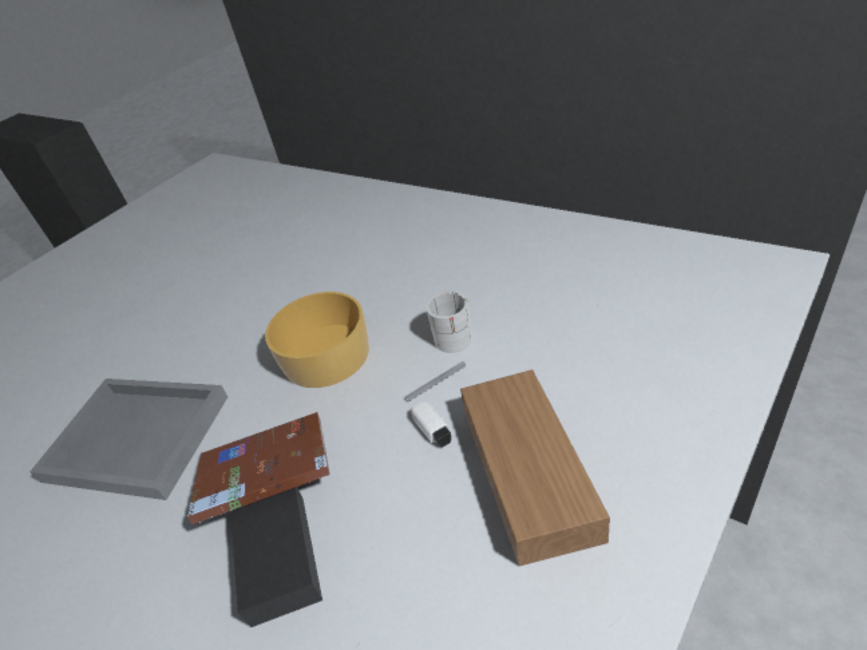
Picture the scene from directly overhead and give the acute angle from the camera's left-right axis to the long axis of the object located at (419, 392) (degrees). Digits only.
35
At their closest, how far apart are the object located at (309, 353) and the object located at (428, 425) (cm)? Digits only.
9.1
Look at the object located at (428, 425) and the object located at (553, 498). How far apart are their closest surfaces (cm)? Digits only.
1.8
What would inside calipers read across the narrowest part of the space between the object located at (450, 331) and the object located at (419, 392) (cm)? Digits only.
1.9
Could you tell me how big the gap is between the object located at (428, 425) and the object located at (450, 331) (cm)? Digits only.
7.8
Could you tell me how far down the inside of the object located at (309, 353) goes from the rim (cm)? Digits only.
4.4
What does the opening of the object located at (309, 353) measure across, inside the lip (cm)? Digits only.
9.9
